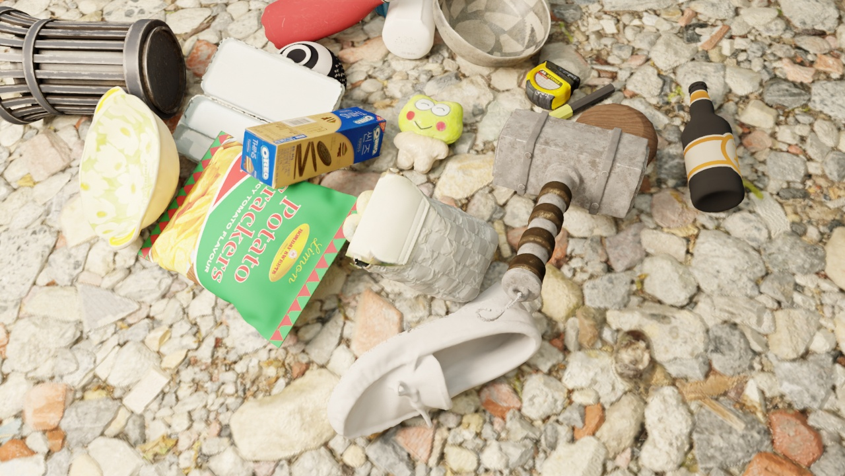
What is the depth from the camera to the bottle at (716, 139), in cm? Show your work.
Edge pixels: (694, 82), (721, 212)
Actual size across the view ≈ 16.9 cm
Size in pixels = √((721 − 694)² + (212 − 82)²) = 133 px
Focal length ≈ 610 px
Distance = focal length × actual size ÷ size in pixels = 610 × 16.9 ÷ 133 = 77.5 cm
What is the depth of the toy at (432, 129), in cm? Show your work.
Edge pixels: (423, 94), (423, 173)
Actual size across the view ≈ 10.8 cm
Size in pixels = 173 − 94 = 79 px
Distance = focal length × actual size ÷ size in pixels = 610 × 10.8 ÷ 79 = 83.4 cm
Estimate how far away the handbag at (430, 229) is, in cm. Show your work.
Edge pixels: (347, 217), (479, 291)
Actual size across the view ≈ 17.6 cm
Size in pixels = √((479 − 347)² + (291 − 217)²) = 151 px
Distance = focal length × actual size ÷ size in pixels = 610 × 17.6 ÷ 151 = 71.1 cm
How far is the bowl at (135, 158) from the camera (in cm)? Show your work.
Edge pixels: (118, 86), (118, 249)
Actual size across the view ≈ 21.6 cm
Size in pixels = 249 − 86 = 163 px
Distance = focal length × actual size ÷ size in pixels = 610 × 21.6 ÷ 163 = 80.8 cm
